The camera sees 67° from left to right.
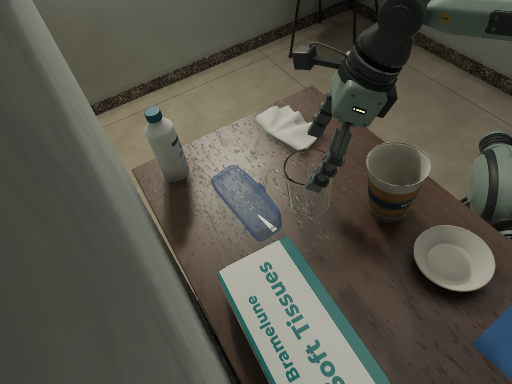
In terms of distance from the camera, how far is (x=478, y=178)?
1031mm

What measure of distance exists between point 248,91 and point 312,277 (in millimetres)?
1971

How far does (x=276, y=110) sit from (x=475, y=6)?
1.638 ft

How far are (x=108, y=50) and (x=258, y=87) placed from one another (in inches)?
34.42

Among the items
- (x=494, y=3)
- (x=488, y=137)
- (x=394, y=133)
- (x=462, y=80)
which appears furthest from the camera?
(x=462, y=80)

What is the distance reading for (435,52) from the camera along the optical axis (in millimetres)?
2339

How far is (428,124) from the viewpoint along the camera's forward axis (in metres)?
1.979

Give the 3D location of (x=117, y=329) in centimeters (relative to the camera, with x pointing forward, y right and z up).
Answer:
(8.3, -3.0, -3.0)

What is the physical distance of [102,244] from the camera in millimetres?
118

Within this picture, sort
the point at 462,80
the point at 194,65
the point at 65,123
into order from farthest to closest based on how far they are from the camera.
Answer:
the point at 194,65
the point at 462,80
the point at 65,123

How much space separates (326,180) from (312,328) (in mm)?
195

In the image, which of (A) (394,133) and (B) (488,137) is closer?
(B) (488,137)

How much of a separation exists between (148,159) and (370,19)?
71.57 inches

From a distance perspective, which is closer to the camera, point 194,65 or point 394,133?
point 394,133

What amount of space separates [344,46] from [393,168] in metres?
2.139

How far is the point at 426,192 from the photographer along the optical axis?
66.7cm

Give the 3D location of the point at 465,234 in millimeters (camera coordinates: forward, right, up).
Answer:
(583, 314, -64)

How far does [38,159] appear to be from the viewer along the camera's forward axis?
0.093 m

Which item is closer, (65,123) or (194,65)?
(65,123)

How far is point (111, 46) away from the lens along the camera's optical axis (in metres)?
2.168

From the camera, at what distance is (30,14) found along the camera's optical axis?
36.4 cm

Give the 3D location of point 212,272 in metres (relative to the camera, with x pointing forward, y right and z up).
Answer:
(0.618, -0.069, -0.128)

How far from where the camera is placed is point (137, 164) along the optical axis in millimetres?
2050
